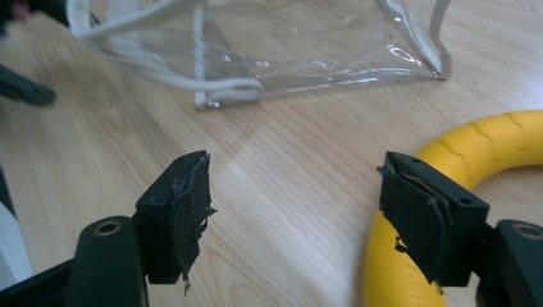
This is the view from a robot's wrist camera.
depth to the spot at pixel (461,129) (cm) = 18.4
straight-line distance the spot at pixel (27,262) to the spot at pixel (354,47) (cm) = 34.0
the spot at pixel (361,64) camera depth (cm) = 28.6
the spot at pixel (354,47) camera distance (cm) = 30.2
